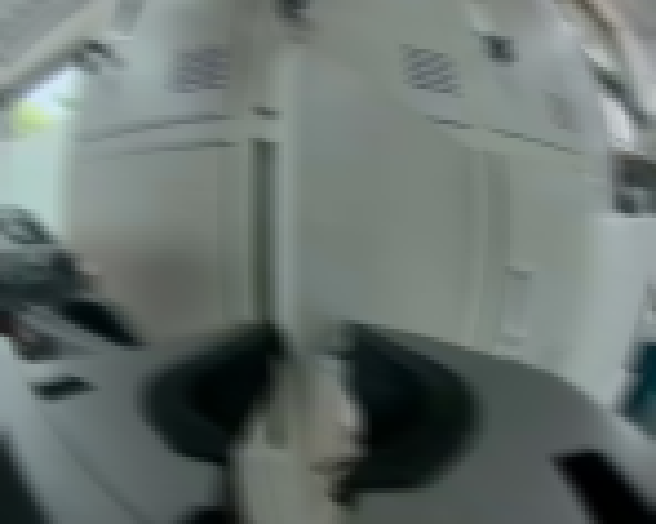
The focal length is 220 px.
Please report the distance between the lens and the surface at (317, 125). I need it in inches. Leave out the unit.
3.4
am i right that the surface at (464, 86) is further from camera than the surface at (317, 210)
yep
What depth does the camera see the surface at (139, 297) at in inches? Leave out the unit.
9.0
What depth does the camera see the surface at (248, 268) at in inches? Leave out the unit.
9.0
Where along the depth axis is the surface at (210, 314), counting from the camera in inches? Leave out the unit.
9.4
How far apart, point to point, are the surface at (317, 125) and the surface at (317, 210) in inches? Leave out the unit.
1.6
